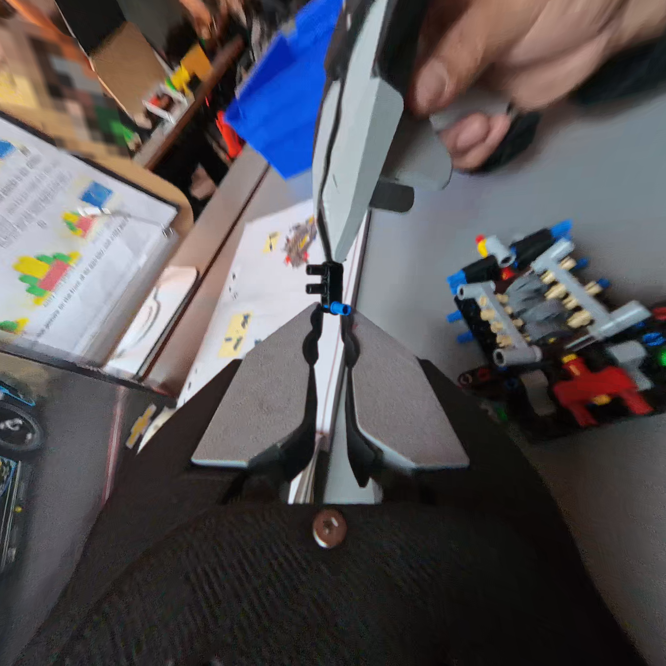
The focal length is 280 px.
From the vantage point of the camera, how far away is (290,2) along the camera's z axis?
0.57m

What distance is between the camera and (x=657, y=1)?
0.421 ft

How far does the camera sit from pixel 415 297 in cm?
19.7

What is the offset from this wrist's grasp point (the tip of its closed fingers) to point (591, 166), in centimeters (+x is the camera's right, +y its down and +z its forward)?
(15.8, -8.7, 1.9)

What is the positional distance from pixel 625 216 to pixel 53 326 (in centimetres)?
47.7

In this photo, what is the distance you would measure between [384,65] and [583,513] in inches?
7.18

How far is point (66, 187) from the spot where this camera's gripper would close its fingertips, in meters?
0.39

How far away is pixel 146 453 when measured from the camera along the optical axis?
0.07 meters

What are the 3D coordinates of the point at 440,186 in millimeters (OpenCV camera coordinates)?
(51, -70, 134)

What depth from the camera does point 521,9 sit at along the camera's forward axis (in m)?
0.11

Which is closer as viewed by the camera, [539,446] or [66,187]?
[539,446]

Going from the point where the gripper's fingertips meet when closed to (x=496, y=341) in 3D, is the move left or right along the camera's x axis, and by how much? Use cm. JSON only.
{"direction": "right", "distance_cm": 8.1}

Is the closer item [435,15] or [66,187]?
[435,15]

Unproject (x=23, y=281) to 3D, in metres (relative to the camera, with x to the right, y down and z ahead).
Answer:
(-0.325, -0.054, 0.293)

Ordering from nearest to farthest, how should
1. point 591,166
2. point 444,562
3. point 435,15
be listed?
point 444,562
point 435,15
point 591,166

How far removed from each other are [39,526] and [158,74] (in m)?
2.08

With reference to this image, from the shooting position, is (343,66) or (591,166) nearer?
(343,66)

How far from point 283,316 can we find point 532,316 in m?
0.19

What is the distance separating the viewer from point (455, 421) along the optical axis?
7.4cm

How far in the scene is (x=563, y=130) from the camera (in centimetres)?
19.3

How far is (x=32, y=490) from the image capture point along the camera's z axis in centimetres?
22.4

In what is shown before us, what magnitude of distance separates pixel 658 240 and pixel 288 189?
0.37 meters

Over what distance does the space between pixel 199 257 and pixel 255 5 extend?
327.6cm

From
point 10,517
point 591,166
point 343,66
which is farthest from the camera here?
point 10,517

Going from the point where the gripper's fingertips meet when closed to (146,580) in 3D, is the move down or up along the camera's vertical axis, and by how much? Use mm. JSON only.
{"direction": "down", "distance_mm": 54}

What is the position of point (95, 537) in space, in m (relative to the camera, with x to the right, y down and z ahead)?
(-0.044, 0.038, 0.052)

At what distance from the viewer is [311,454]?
81mm
